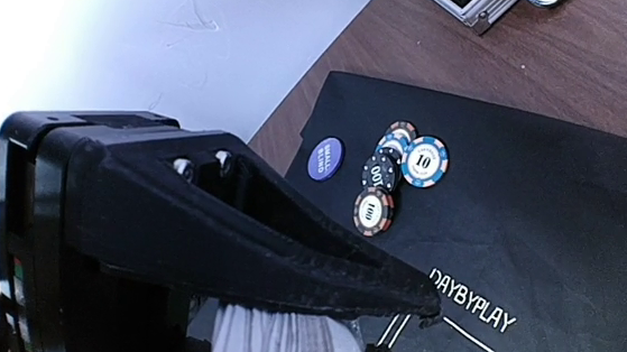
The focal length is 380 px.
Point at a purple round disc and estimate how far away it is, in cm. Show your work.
Pixel: (326, 157)
Edge pixels: (315, 180), (336, 139)
Apparent size = sqrt((336 - 315)^2 + (180 - 139)^2) = 46 px
Physical size ≈ 4.7 cm
Depth = focal length * physical size / apparent size = 380 * 4.7 / 46 = 38.8 cm
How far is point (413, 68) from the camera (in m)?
0.360
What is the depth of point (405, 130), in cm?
31.6
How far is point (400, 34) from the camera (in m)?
0.400
